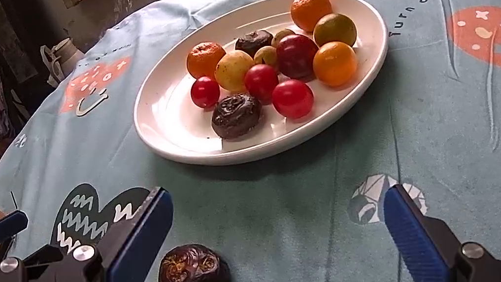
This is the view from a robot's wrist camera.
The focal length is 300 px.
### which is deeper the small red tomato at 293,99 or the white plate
the white plate

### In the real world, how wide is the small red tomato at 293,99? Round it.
approx. 3 centimetres

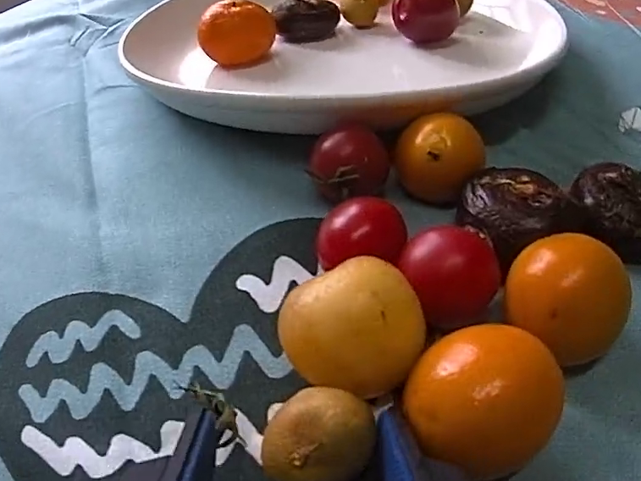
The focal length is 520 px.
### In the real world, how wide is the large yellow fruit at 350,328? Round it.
approx. 3 centimetres

